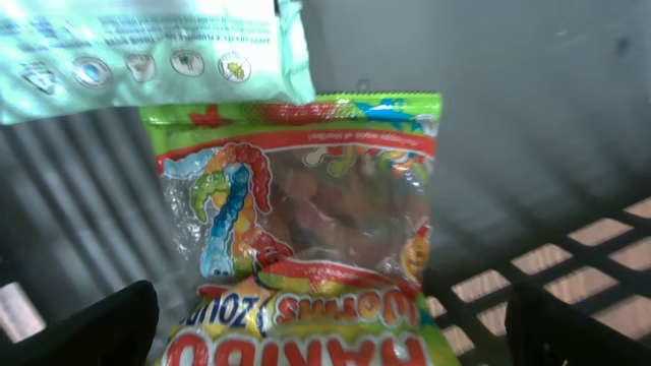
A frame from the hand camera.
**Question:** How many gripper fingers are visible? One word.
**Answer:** Two

**Question:** How far does the camera sit from the surface at (498, 288) (cm)? Leave out the unit.
**Answer:** 16.3

**Question:** Has the surface at (350, 112) got more than 30 centimetres of space between it and the camera?
**Answer:** no

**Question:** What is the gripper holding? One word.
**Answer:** Nothing

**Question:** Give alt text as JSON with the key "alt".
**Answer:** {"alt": "A colourful bag of gummy worms and a pale mint-green packet in a dark basket, seen between two black gripper fingers."}

**Question:** Which object lies further away from the lens, the green-edged gummy worm bag seen at (304, 203) or the surface at (573, 68)?
**Answer:** surface at (573, 68)

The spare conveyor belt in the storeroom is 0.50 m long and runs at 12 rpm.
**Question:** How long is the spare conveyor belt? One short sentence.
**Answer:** The spare conveyor belt is 0.50 m long.

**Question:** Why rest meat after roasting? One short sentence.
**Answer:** Resting helps the meat keep more of its juices when it is cut.

